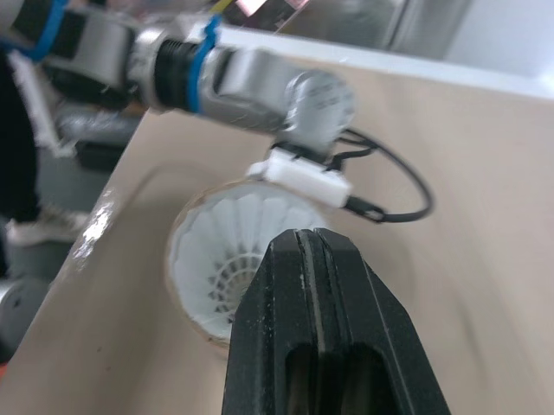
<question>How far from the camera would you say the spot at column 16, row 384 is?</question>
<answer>The depth is 8.2 inches.</answer>
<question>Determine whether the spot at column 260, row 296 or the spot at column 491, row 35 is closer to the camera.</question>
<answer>The spot at column 260, row 296 is nearer the lens.</answer>
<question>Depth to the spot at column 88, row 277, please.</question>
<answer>The camera is 10.4 inches from the spot at column 88, row 277.</answer>
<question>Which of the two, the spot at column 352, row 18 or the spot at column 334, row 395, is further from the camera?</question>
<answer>That's the spot at column 352, row 18.</answer>
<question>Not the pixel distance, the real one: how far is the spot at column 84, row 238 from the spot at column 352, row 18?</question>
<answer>I'd say 34.3 inches.</answer>
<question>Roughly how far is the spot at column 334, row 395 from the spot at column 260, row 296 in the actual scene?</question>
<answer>It comes to 0.9 inches.</answer>
